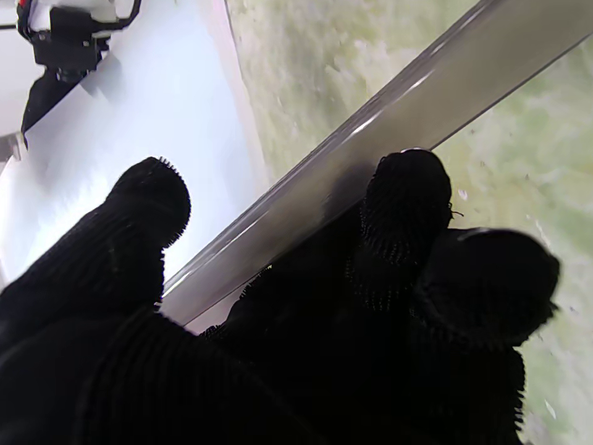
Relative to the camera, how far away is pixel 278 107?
1.192ft

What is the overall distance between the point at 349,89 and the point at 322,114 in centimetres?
4.2

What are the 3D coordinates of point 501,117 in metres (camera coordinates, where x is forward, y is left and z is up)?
(0.160, -0.092, 0.048)

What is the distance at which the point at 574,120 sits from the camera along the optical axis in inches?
5.33

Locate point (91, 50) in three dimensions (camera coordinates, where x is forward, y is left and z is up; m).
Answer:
(0.276, 0.178, 0.149)

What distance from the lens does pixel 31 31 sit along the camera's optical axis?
0.827ft

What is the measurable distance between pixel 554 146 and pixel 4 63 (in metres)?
1.50

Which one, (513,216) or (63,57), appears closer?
(513,216)

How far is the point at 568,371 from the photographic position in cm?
15.8

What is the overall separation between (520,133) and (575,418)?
12.9 centimetres

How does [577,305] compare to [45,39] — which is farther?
[45,39]

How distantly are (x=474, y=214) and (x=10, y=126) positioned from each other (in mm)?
1129

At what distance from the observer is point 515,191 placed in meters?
0.16

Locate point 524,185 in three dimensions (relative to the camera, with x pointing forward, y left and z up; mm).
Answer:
(158, -100, 17)

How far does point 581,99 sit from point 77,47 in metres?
0.34

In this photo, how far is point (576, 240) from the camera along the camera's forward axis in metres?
0.14

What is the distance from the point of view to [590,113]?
0.427 ft

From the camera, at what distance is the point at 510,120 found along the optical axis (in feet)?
0.51

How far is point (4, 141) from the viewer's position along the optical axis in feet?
2.71

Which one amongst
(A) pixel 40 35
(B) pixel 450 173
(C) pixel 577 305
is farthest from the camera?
(A) pixel 40 35

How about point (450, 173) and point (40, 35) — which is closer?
point (450, 173)

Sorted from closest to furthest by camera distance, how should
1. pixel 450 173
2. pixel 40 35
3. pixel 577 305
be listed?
pixel 577 305, pixel 450 173, pixel 40 35

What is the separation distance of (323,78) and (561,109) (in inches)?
6.93
